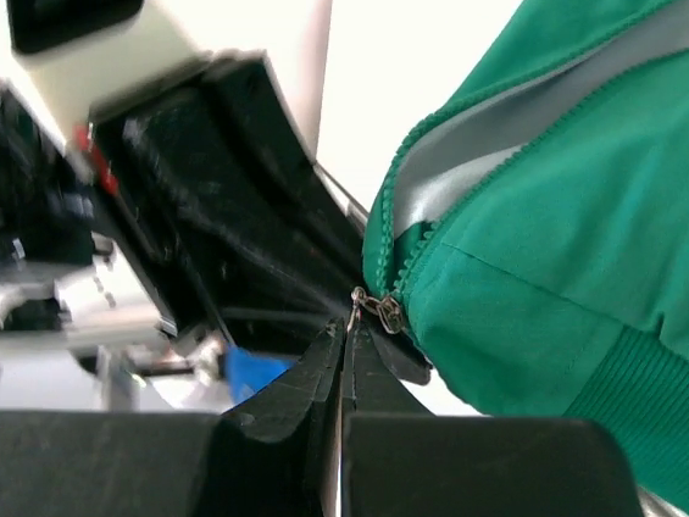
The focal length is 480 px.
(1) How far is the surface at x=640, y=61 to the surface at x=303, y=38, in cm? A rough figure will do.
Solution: I'd say 67 cm.
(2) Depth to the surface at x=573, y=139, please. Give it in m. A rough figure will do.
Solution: About 0.15 m from the camera.
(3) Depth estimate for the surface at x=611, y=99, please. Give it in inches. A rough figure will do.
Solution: Roughly 6 in from the viewpoint.
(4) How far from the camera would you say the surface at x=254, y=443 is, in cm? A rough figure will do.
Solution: Close to 4 cm.
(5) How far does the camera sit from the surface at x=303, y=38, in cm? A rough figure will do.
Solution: Depth: 74 cm.
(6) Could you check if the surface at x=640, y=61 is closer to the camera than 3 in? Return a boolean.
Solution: False
